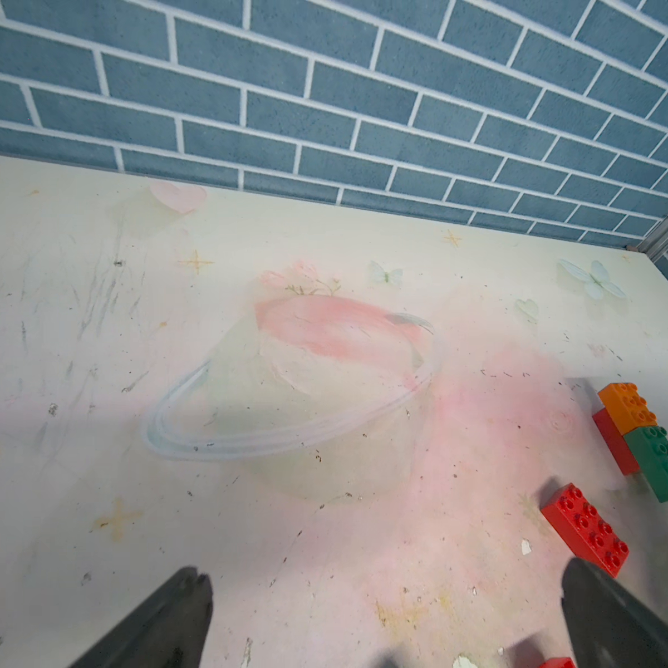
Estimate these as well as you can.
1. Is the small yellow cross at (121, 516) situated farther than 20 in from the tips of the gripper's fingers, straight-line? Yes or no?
no
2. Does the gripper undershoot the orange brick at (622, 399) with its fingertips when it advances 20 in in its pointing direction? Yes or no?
no
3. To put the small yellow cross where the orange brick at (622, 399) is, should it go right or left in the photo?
right
